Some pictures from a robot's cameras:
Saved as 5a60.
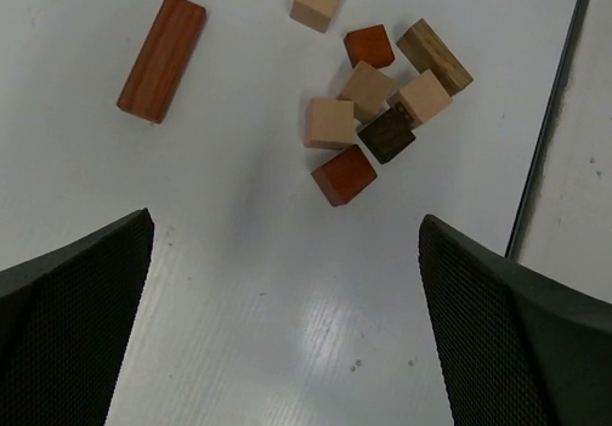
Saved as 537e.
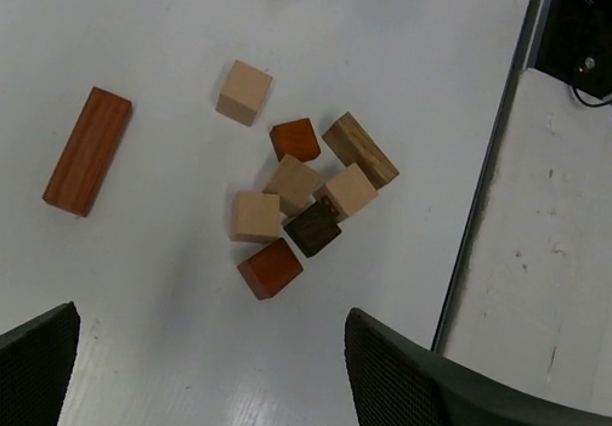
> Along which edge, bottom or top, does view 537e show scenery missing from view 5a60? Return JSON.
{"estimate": "top"}
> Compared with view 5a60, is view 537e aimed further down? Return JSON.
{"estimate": "no"}
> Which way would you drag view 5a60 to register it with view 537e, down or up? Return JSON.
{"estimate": "down"}
